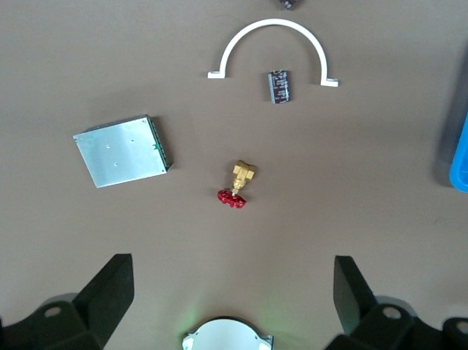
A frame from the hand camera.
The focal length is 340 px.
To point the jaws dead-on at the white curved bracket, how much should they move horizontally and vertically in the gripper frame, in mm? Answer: 36 to the right, 211 up
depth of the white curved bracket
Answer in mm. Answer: 493
